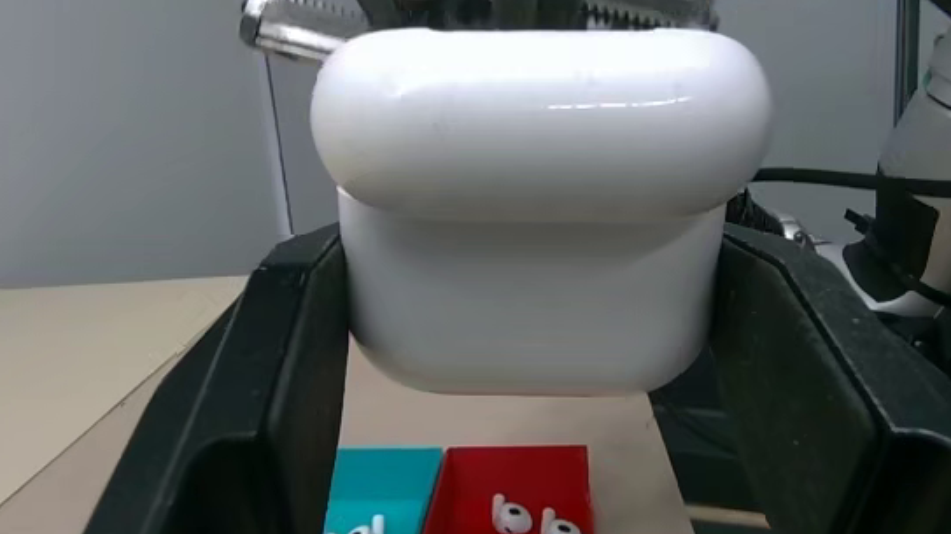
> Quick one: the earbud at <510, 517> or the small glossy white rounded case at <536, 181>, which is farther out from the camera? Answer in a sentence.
Depth comparison of the small glossy white rounded case at <536, 181> and the earbud at <510, 517>: the farther is the earbud.
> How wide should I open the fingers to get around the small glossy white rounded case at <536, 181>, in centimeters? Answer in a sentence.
The real width of the small glossy white rounded case at <536, 181> is roughly 4.7 cm.
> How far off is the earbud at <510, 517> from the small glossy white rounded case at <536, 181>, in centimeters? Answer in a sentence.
The actual distance between the small glossy white rounded case at <536, 181> and the earbud at <510, 517> is close to 28.9 cm.
